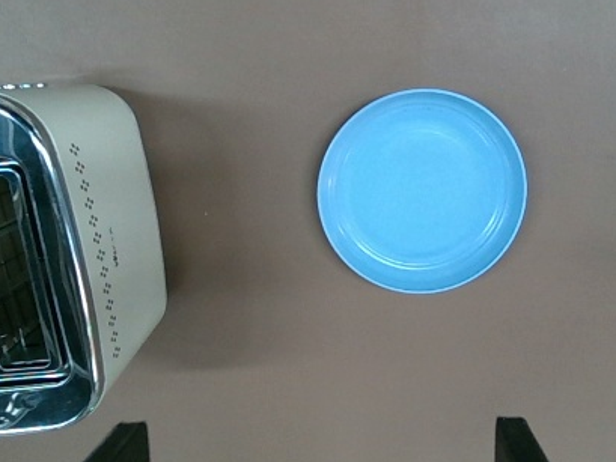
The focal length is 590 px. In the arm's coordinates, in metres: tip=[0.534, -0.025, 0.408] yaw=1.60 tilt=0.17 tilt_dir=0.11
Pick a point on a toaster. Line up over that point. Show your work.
Toaster: pixel (104, 234)
Where the gripper would land: (345, 166)
Error right in the picture ≈ -0.182 m
Error up in the picture ≈ -0.023 m
Picture right, in the arm's axes = (cos(yaw), sin(yaw)) = (cos(1.60), sin(1.60)) = (-0.029, 1.000)
Picture up, in the arm's axes = (-sin(yaw), cos(yaw)) = (-1.000, -0.029)
Move = error right · picture right + error up · picture up = -0.182 · (-0.029, 1.000) + (-0.023) · (-1.000, -0.029) = (0.028, -0.181) m
Target = tip + move = (0.534, -0.025) + (0.028, -0.181) = (0.562, -0.206) m
Length of the move = √(0.028² + (-0.181)²) = 0.183 m
Lined up to begin with (within 0.02 m)? 0.183 ≥ 0.02, so no
